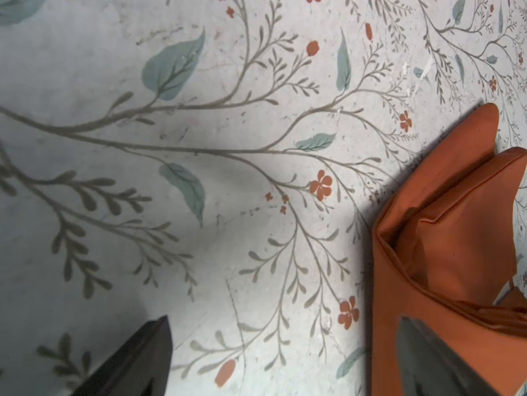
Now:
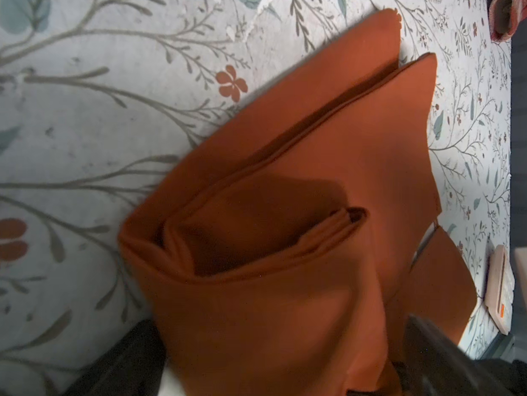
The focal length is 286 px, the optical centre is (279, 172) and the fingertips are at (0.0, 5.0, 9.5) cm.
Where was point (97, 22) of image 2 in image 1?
[363, 85]
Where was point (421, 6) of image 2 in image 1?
[510, 73]
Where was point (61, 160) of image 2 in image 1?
[344, 152]
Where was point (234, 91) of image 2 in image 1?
[406, 126]
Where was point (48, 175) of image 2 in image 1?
[340, 158]
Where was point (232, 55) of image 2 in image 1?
[407, 104]
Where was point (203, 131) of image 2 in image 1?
[391, 147]
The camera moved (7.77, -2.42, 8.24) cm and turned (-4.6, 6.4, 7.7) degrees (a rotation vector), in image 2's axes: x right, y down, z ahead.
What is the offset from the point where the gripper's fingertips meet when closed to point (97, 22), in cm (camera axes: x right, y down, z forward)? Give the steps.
In image 1: (363, 85)
Lens distortion: small
Without the rotation = (363, 85) rotated by (4.6, -6.4, -7.7) degrees = (317, 53)
Parallax in x = 317 − 97 = 220 px
Pixels from centre = 317 − 279 = 38 px
Depth = (focal length × move right − pixels from centre × move ahead) / parallax = (286 × 7.77 − 38 × 8.24) / 220 = (2222.22 − 313.12) / 220 = 1909.1 / 220 = 8.7 cm
Right of the camera ≈ -5.5 cm
Down from the camera ≈ -4.3 cm
Offset = (right, down, depth) − fingertips = (-5.5, -4.3, 8.7) − (0.0, 5.0, 9.5) = (-5.5, -9.3, -0.8) cm
Between the fingers? no
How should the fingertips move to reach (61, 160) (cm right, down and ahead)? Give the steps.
In image 1: (344, 152)
Lens distortion: small
Without the rotation = (344, 152) rotated by (4.6, -6.4, -7.7) degrees = (307, 123)
Parallax in x = 307 − 61 = 246 px
Pixels from centre = 307 − 279 = 28 px
Depth = (focal length × move right − pixels from centre × move ahead) / parallax = (286 × 7.77 − 28 × 8.24) / 246 = (2222.22 − 230.72) / 246 = 1991.5 / 246 = 8.1 cm
Right of the camera = (x − centre x) × depth / focal length = (61 − 279) × 8.1 / 286 = -6.2 cm
Down from the camera = (y − centre y) × depth / focal length = (160 − 172) × 8.1 / 286 = -0.3 cm
Offset = (right, down, depth) − fingertips = (-6.2, -0.3, 8.1) − (0.0, 5.0, 9.5) = (-6.2, -5.3, -1.4) cm
Between the fingers? no
